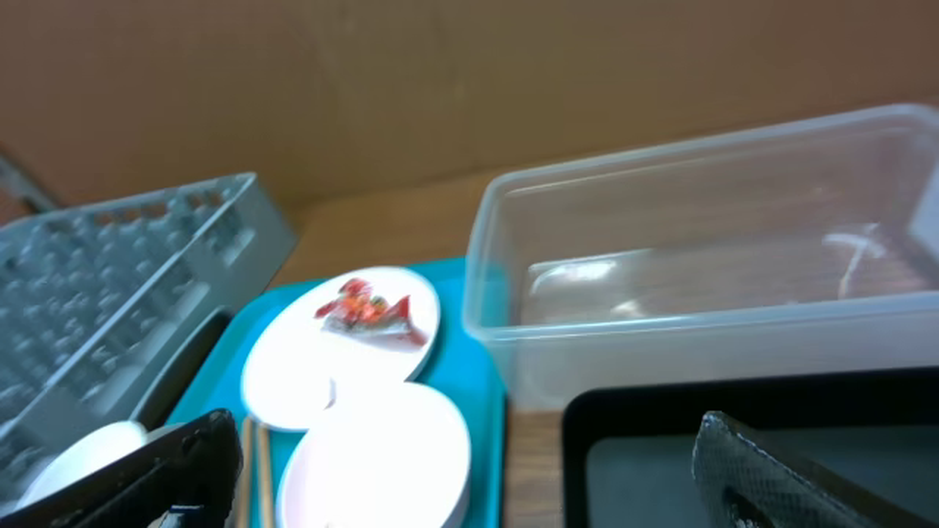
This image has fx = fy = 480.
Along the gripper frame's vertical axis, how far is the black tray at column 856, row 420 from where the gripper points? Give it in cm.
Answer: 12.0 down
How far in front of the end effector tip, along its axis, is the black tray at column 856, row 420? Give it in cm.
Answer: 13.4
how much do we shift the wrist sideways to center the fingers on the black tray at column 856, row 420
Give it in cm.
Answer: 21.9 to the right
